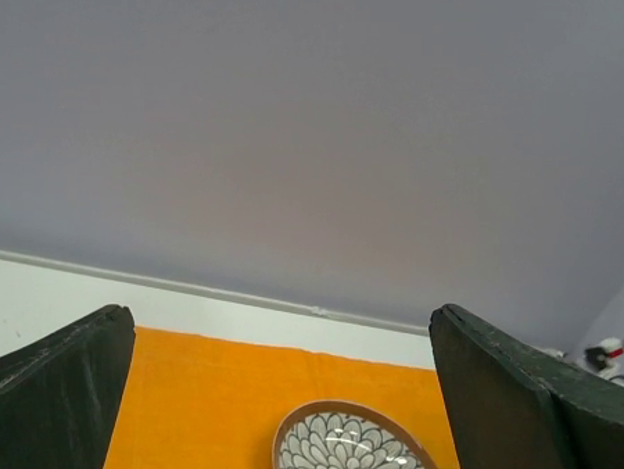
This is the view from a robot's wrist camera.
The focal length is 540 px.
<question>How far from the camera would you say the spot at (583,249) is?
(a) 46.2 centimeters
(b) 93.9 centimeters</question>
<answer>(b)</answer>
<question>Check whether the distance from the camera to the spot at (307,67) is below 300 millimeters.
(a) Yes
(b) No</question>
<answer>(b)</answer>
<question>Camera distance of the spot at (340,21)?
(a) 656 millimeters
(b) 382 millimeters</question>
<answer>(a)</answer>
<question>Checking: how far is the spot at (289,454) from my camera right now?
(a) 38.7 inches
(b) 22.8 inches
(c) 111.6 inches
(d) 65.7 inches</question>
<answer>(b)</answer>
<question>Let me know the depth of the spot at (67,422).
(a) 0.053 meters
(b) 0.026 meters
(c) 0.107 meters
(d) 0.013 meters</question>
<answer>(c)</answer>
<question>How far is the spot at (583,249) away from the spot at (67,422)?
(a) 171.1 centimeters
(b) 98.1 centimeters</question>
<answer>(b)</answer>
